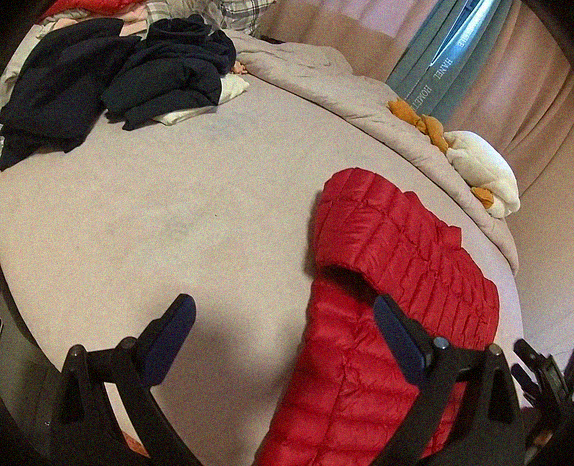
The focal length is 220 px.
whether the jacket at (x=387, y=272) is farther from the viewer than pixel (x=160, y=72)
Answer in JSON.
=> {"value": false}
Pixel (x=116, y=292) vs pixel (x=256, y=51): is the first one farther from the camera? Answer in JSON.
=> {"value": false}
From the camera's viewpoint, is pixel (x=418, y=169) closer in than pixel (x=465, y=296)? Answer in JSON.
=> {"value": false}
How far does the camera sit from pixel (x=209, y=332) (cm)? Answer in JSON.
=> {"value_cm": 18.5}
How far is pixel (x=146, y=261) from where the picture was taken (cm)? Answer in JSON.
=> {"value_cm": 19.8}
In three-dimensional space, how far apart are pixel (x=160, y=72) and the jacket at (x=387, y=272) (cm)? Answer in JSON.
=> {"value_cm": 49.3}
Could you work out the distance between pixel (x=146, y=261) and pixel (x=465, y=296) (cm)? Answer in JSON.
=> {"value_cm": 44.3}
